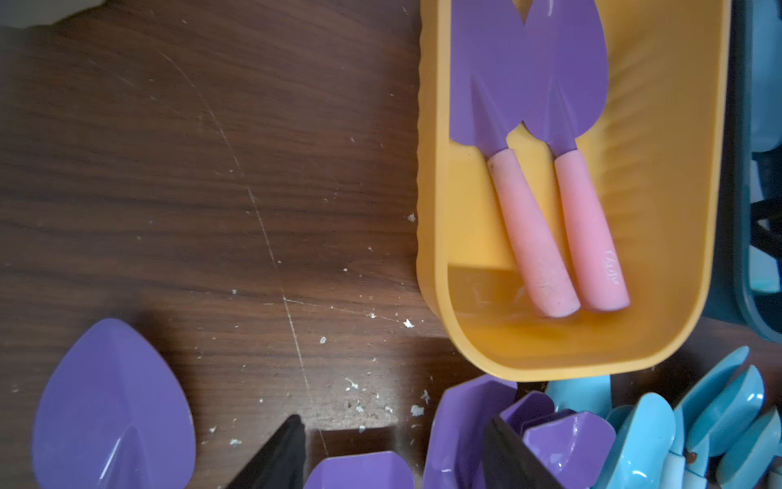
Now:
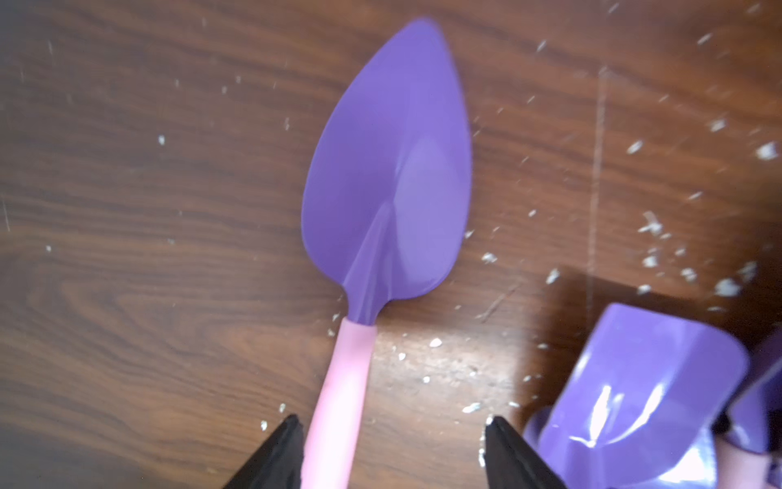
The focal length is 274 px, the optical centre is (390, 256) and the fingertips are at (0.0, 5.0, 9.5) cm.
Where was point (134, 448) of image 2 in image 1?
out of view
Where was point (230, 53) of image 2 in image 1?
out of view
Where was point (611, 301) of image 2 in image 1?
[330, 452]
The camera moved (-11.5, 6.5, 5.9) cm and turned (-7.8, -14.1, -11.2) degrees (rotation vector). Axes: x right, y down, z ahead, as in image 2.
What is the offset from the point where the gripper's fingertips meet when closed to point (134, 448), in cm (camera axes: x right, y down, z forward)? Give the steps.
Match in image 1: out of view, so can't triangulate
Depth by eye ≈ 15.8 cm
Right of the camera ≈ -14.9 cm
Down from the camera ≈ 10.4 cm
From the fingertips = (right, down, depth) − fingertips = (-14.9, 10.4, 15.8) − (0.0, 5.0, 9.5) = (-14.9, 5.4, 6.3) cm
Between the fingers? no
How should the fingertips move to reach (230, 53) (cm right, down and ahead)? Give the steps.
Match in image 1: out of view, so can't triangulate
Depth by eye ≈ 12.0 cm
Right of the camera ≈ -7.0 cm
Down from the camera ≈ -8.3 cm
From the fingertips = (right, down, depth) − fingertips = (-7.0, -8.3, 12.0) − (0.0, 5.0, 9.5) = (-7.0, -13.3, 2.5) cm
Between the fingers? no
